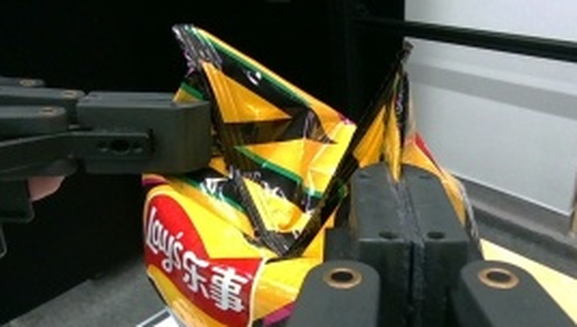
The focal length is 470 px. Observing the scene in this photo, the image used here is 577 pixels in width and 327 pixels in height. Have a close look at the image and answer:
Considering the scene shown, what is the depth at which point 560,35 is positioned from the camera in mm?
1246

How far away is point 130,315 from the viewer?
1422 millimetres

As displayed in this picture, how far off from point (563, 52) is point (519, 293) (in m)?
1.152

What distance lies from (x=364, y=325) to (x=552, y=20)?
4.804 feet

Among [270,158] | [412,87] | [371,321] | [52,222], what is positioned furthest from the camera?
[412,87]

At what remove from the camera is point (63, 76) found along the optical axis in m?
1.219

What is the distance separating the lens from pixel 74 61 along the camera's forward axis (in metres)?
1.222

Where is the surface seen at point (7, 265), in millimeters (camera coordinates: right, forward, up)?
(-744, 1353, -276)

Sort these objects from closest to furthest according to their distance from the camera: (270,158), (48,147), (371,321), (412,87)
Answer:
(371,321) → (48,147) → (270,158) → (412,87)

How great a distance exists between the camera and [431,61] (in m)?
1.623

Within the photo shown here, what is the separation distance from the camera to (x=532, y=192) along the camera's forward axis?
151.3 centimetres

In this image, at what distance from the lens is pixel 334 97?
1638 millimetres

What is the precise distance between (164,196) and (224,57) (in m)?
0.052

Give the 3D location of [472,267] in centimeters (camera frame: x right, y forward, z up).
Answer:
(2.9, 7.0, -1.6)

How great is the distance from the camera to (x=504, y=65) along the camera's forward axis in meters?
1.419

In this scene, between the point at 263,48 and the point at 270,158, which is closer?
the point at 270,158

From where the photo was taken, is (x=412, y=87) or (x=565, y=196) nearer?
(x=565, y=196)

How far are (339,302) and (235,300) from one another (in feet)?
0.285

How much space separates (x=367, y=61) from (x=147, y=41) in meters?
0.667

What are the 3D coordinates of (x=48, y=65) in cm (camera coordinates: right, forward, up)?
(-56.2, 119.4, 23.2)

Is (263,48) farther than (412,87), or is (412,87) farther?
(412,87)

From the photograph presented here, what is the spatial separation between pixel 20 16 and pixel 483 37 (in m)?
1.092

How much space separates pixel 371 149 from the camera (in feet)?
0.400
